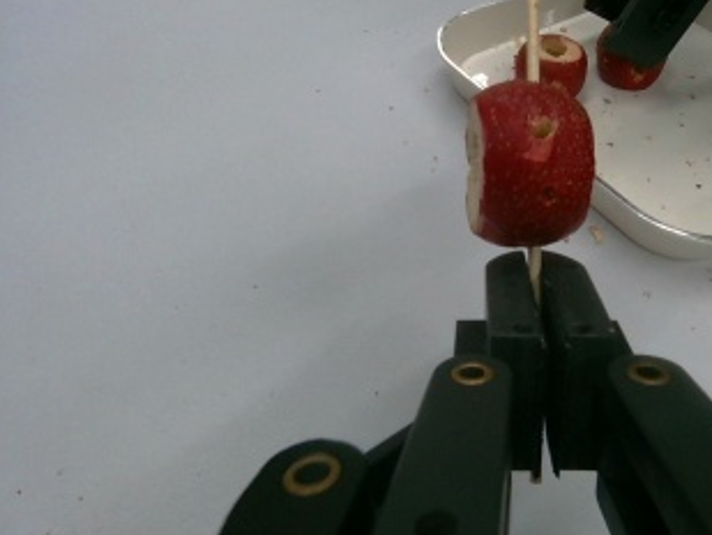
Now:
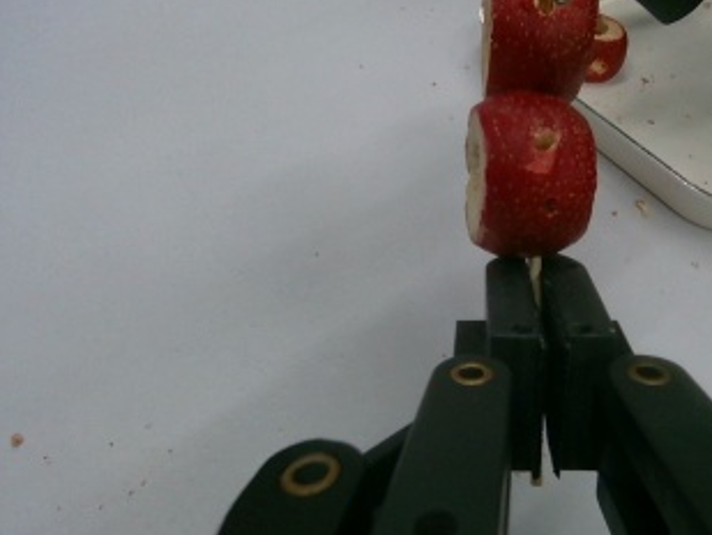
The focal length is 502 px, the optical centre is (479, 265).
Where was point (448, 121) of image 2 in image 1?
[402, 146]
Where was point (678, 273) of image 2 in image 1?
[629, 303]
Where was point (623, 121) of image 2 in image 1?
hidden
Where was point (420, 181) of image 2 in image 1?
[368, 208]
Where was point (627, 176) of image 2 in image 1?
hidden
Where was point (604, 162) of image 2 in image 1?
hidden
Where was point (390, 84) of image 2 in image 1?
[346, 108]
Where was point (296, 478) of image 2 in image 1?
on the gripper
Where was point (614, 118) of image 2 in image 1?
hidden
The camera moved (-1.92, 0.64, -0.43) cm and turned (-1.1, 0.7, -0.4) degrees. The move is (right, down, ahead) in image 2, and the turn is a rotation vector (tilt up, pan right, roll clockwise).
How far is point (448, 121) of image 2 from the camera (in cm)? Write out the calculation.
In image 1: (402, 146)
Lens distortion: small
Without the rotation = (402, 146) rotated by (1.1, -0.7, 0.4) degrees = (396, 135)
Shift in x = 396 - 448 = -52 px
Pixels from centre = 396 - 479 = -83 px
Depth = (focal length · move right - pixels from centre · move ahead) / shift = (502 · (-1.92) - (-83) · (-0.43)) / (-52) = (-963.84 - 35.69) / (-52) = -999.53 / (-52) = 19.2 cm
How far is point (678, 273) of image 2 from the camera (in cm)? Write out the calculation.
In image 1: (629, 303)
Lens distortion: small
Without the rotation = (629, 303) rotated by (1.1, -0.7, 0.4) degrees = (622, 294)
Shift in x = 622 - 678 = -56 px
Pixels from centre = 622 - 479 = 143 px
Depth = (focal length · move right - pixels from centre · move ahead) / shift = (502 · (-1.92) - 143 · (-0.43)) / (-56) = (-963.84 - (-61.49)) / (-56) = -902.35 / (-56) = 16.1 cm
